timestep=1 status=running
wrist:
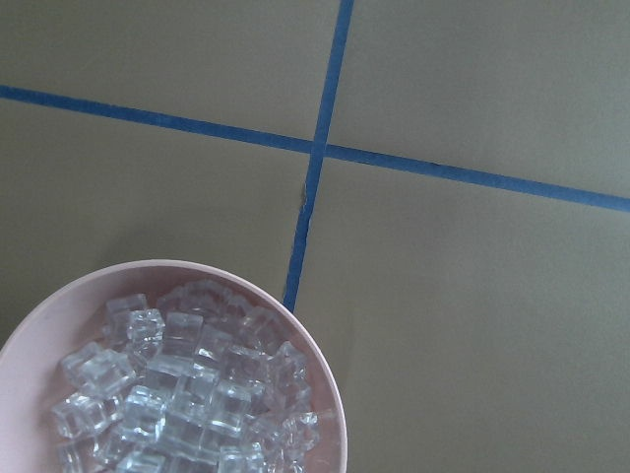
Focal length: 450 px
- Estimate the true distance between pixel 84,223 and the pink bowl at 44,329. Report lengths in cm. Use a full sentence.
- The straight-line distance between pixel 84,223 and the pink bowl at 44,329 is 10.9 centimetres.
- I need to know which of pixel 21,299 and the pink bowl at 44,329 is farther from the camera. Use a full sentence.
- Seen from the camera, of pixel 21,299 and the pink bowl at 44,329 the further one is pixel 21,299.
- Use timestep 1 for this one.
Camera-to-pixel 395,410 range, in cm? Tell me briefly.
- Looking through the camera, pixel 395,410 is about 34.1 centimetres away.
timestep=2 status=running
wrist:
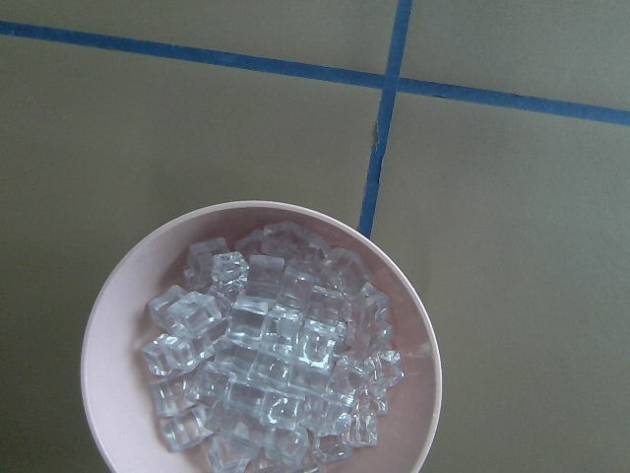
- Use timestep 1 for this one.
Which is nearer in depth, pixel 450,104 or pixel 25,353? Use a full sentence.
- Weighing pixel 450,104 against pixel 25,353 for camera distance, the nearer is pixel 25,353.
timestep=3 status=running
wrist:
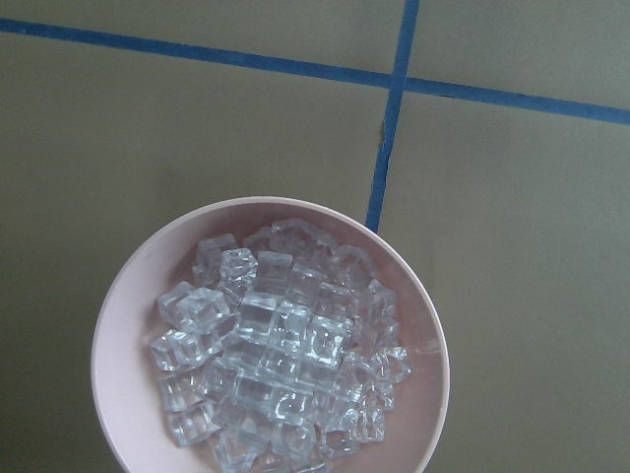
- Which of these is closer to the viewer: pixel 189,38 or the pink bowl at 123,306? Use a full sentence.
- Of pixel 189,38 and the pink bowl at 123,306, the lower depth value goes to the pink bowl at 123,306.
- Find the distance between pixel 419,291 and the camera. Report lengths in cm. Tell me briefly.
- The camera sees pixel 419,291 at a depth of 24.5 centimetres.
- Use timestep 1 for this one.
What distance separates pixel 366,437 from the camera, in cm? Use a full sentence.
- From the look of it, pixel 366,437 is 34.0 centimetres from the camera.
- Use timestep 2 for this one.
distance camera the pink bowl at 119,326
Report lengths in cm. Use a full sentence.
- The pink bowl at 119,326 is at a depth of 28.3 centimetres.
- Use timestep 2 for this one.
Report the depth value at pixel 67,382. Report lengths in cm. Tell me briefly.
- The range from the camera to pixel 67,382 is 36.5 centimetres.
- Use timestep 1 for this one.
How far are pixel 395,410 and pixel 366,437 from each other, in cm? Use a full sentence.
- The segment joining pixel 395,410 and pixel 366,437 has a length of 2.9 centimetres.
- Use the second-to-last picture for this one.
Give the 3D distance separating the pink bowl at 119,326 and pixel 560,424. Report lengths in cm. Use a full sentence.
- The Euclidean distance from the pink bowl at 119,326 to pixel 560,424 measures 32.3 centimetres.
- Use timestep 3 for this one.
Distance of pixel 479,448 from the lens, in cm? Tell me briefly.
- Looking through the camera, pixel 479,448 is about 34.8 centimetres away.
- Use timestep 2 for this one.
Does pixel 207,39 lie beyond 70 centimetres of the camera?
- No.
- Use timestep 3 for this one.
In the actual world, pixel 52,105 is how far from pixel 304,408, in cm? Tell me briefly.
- Between pixel 52,105 and pixel 304,408, the distance is 29.8 centimetres.
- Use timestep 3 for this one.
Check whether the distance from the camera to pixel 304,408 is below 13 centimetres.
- No.
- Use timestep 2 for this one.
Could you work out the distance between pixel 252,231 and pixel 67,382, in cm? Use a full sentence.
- The real-world distance between pixel 252,231 and pixel 67,382 is approximately 20.9 centimetres.
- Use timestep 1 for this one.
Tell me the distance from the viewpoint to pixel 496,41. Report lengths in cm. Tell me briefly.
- The camera is separated from pixel 496,41 by 35.2 centimetres.
